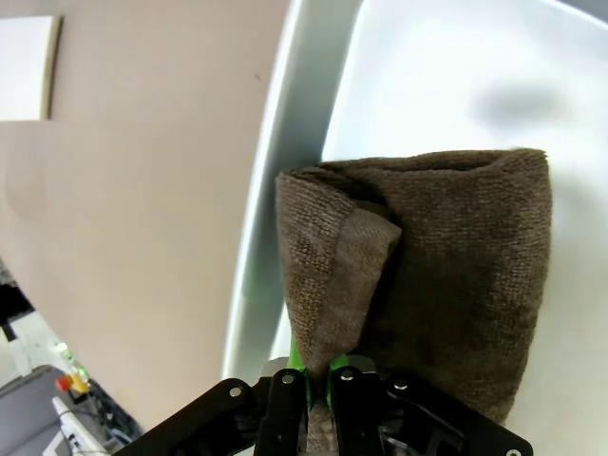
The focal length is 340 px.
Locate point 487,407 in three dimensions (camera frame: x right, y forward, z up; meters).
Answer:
(0.070, 0.108, -0.065)

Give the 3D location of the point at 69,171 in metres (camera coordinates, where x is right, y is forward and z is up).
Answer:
(-0.214, 0.263, 0.058)

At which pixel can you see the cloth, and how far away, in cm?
[446, 256], 10.5 cm

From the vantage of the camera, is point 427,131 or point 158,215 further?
point 158,215

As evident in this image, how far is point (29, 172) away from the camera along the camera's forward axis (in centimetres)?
32.1

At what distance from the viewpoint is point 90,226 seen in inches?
10.35

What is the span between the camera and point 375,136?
0.435ft

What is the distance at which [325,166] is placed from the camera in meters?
0.122

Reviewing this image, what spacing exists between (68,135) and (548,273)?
1.157 ft

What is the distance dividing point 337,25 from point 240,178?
8.8 cm

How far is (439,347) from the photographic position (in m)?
0.113

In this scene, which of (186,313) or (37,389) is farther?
(37,389)

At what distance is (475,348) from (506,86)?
9.5 cm

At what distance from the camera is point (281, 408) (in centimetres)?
8.8

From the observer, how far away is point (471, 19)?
4.01 inches

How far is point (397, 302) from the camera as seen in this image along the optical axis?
11.6 cm

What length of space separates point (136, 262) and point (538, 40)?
10.78 inches

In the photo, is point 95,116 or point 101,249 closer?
point 95,116
